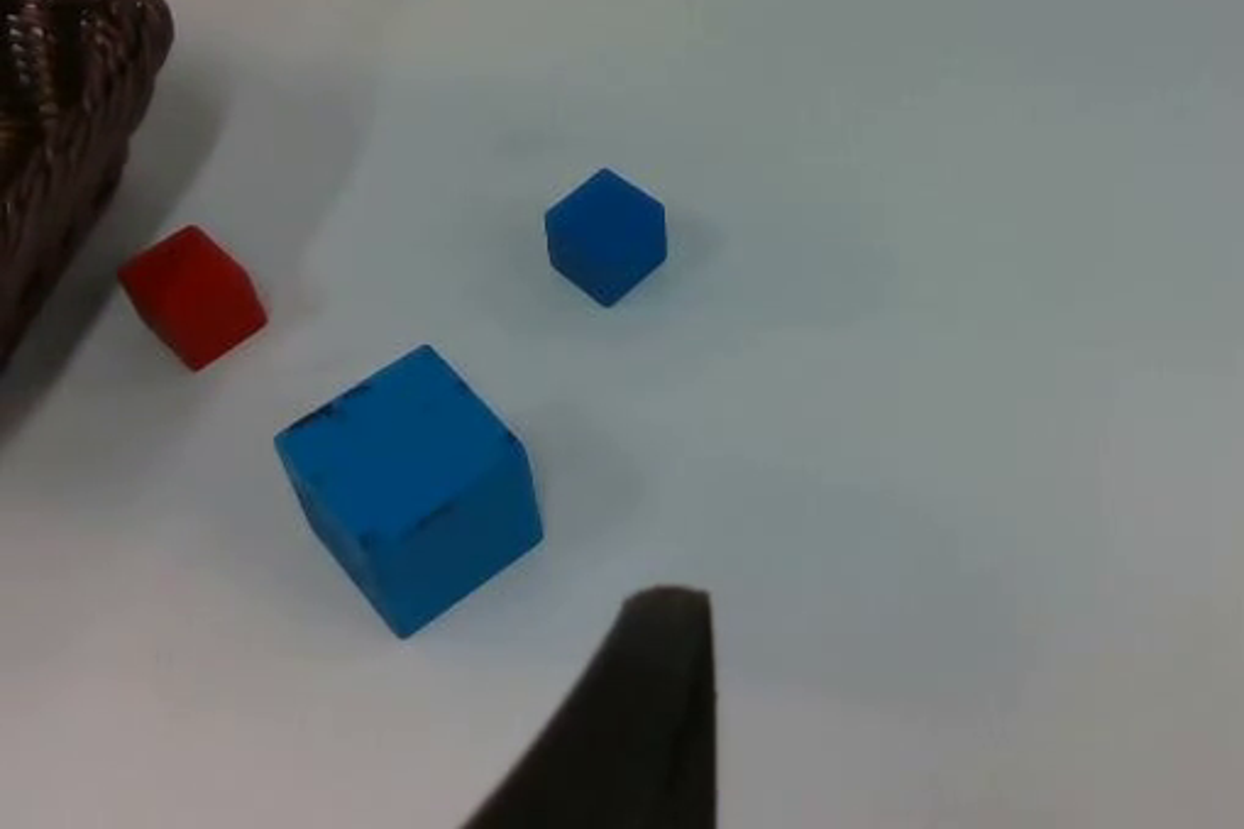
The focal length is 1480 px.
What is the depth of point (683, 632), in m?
0.105
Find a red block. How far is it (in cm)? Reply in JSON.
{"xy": [186, 289], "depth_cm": 46.4}
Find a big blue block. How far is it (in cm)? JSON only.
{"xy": [409, 475], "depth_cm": 39.6}
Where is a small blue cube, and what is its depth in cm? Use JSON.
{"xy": [604, 231], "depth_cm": 48.3}
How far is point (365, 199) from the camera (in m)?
0.528
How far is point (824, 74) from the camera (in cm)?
57.4
